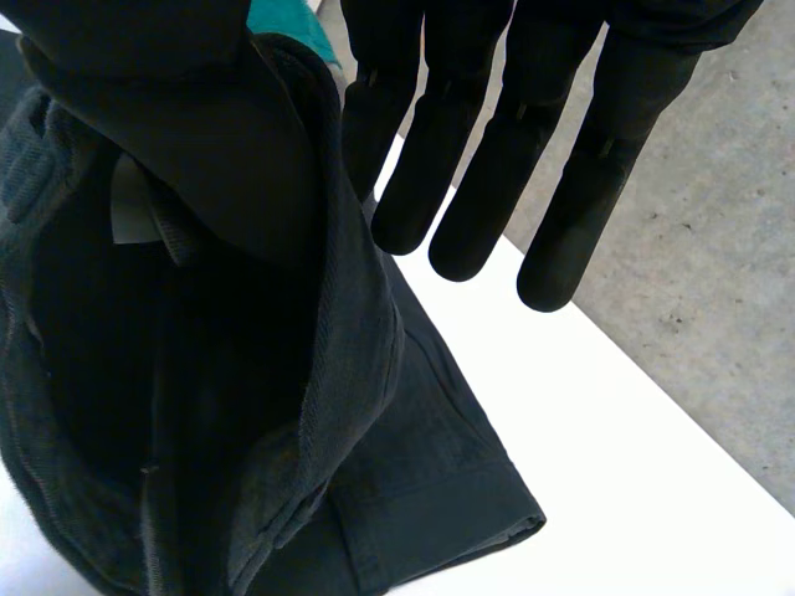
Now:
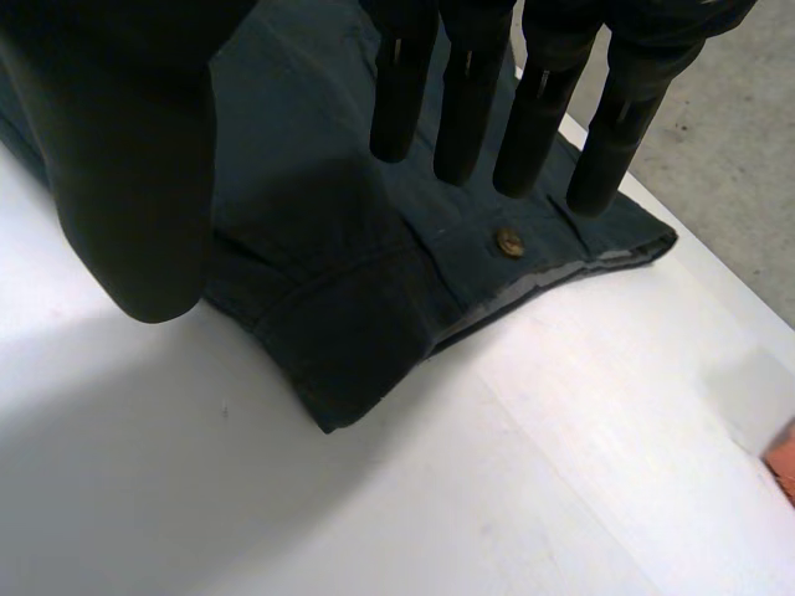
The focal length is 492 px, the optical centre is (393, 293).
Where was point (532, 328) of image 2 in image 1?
out of view
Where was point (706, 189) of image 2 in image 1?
[705, 380]
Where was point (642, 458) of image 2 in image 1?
out of view
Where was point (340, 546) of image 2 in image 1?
out of view
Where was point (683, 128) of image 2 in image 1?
[678, 321]
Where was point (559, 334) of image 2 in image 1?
out of view
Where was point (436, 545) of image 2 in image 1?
out of view
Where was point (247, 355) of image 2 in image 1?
out of view
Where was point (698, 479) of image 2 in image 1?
out of view
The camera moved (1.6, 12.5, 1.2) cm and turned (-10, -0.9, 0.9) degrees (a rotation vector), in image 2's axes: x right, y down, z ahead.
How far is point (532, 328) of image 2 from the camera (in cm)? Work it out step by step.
Match in image 1: out of view, so can't triangulate
Estimated depth ≈ 24.7 cm
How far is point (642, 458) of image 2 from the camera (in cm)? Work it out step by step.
Match in image 1: out of view, so can't triangulate
Estimated depth ≈ 22.8 cm
